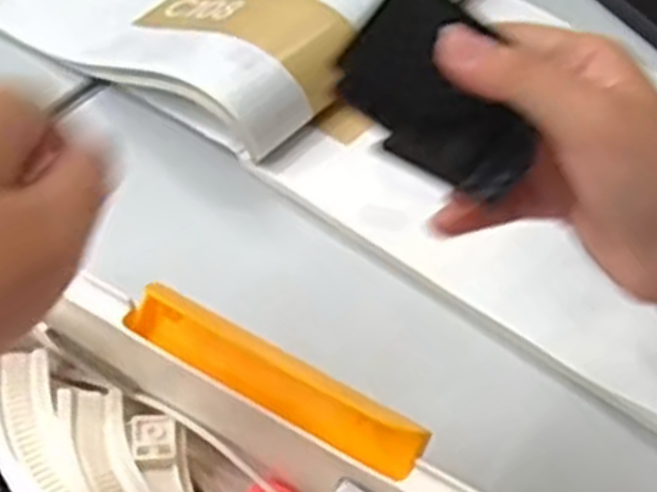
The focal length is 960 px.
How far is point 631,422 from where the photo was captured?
39.5 cm

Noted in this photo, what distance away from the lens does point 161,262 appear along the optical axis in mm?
516

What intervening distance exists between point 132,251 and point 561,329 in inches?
8.94

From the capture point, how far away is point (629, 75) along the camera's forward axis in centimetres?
30.3

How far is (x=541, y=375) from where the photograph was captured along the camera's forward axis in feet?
1.377

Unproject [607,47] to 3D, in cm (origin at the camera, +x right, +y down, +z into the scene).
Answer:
(9.5, -6.6, 31.3)

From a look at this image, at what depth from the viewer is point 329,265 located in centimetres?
48.7

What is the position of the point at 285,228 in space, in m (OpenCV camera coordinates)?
(-0.017, -0.008, 0.503)

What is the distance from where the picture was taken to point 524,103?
0.290 metres

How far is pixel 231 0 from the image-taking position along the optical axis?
55.9cm

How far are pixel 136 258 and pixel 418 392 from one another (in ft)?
0.546

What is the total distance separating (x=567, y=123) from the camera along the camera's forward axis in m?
0.284

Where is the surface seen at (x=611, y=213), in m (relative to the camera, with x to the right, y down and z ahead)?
(0.091, -0.010, 0.294)

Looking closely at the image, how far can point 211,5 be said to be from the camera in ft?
1.851
